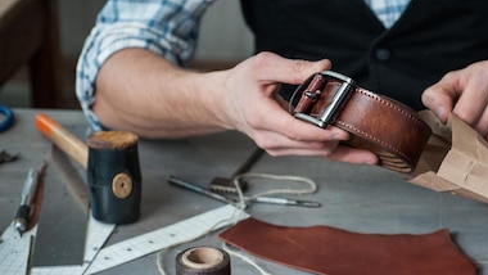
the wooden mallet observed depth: 1.28 m
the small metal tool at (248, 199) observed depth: 1.36 m
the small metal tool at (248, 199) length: 0.15 m
